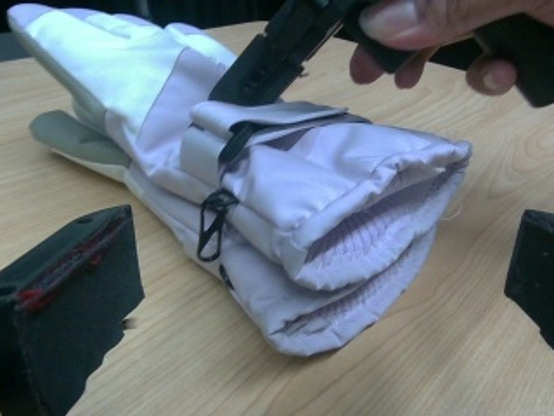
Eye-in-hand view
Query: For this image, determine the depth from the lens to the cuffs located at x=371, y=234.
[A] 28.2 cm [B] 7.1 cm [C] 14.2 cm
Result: [C]
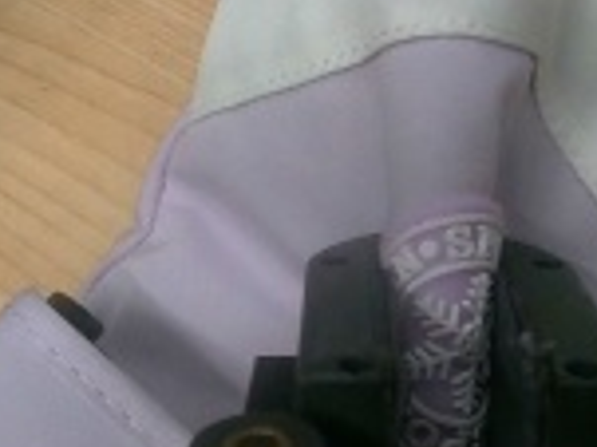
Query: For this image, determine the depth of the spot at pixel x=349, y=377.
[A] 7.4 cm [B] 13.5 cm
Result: [A]
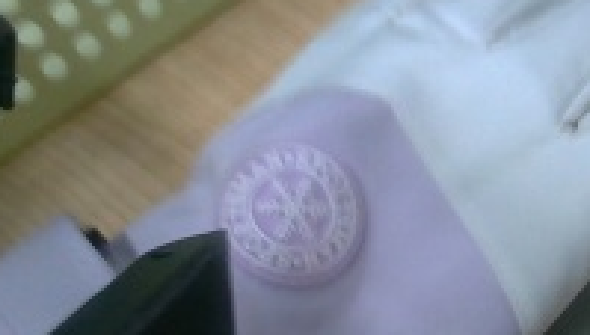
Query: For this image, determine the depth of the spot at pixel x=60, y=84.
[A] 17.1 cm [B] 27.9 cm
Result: [B]
